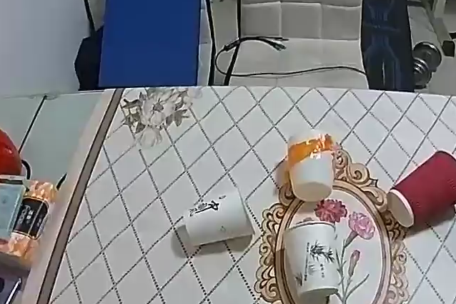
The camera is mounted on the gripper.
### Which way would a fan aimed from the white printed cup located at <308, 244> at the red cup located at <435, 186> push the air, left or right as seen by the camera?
right

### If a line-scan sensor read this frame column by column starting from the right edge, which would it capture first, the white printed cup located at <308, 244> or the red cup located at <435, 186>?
the red cup

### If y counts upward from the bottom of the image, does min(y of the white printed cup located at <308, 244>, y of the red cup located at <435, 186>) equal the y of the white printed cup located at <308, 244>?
yes

